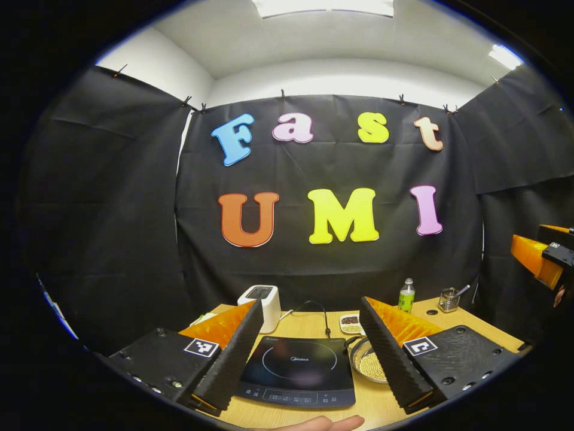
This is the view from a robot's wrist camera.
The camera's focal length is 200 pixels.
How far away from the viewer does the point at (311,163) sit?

93.8 cm.

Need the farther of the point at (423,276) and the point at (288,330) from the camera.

The point at (423,276).

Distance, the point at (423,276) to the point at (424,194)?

50.2 cm.

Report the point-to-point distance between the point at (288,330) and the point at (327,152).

95.2 cm.

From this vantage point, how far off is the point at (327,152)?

93.1 cm.

